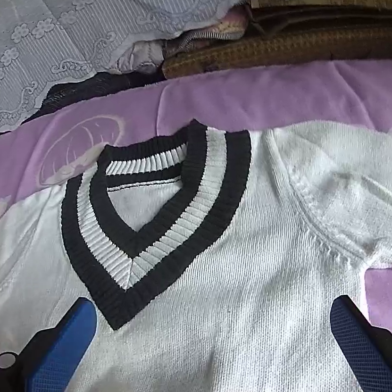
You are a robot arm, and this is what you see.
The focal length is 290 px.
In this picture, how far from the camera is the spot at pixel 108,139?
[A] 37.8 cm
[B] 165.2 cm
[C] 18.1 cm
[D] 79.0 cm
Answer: A
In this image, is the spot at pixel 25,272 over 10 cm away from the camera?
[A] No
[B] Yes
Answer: B
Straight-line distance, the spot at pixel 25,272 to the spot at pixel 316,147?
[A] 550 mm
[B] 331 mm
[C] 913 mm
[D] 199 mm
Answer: B
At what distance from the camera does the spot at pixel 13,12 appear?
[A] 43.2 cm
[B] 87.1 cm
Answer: A
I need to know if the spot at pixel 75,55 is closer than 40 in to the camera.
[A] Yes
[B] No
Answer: A
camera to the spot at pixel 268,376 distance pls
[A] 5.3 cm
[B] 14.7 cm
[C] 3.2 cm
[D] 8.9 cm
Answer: B
